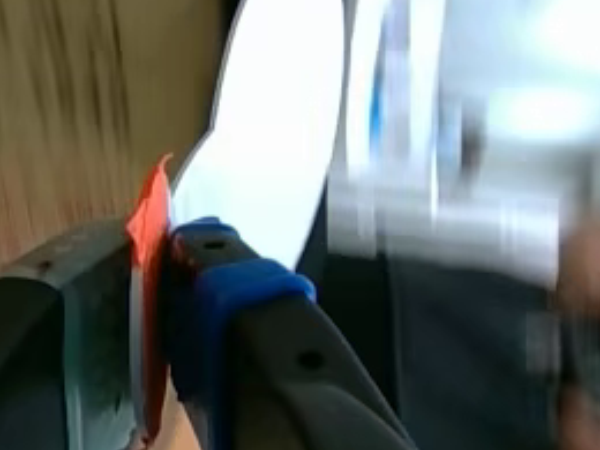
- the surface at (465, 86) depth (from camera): 278.8 cm
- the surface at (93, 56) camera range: 15.1 cm
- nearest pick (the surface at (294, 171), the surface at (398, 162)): the surface at (294, 171)
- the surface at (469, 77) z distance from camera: 277.6 cm
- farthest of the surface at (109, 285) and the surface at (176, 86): the surface at (176, 86)
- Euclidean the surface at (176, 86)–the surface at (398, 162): 252.1 cm
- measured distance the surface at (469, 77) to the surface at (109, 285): 276.6 cm
